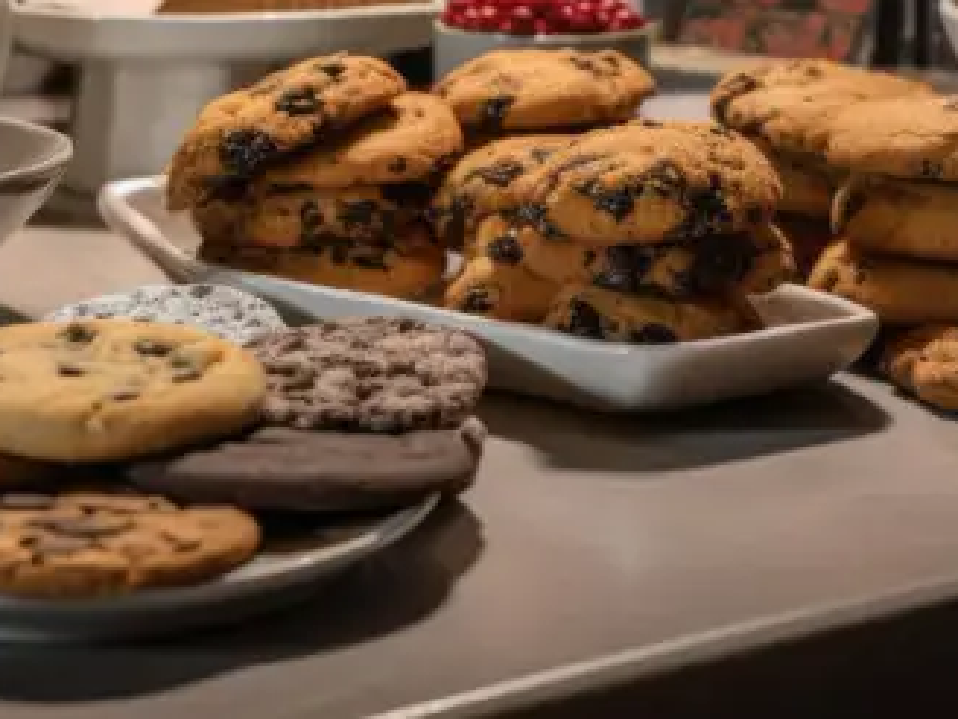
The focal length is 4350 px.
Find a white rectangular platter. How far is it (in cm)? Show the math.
Location: (550, 352)
Edge pixels: (112, 229), (842, 369)
Apparent span = √((842 − 112)² + (369 − 229)²) = 743 px
True span ≈ 24.2 cm
Depth = focal length × true span / apparent span = 4350 × 24.2 / 743 = 141.7 cm
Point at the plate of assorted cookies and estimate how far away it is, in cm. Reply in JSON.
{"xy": [65, 457], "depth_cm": 123.8}
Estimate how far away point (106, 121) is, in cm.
179.8
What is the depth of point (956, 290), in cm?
146.6
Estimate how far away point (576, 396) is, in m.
1.420
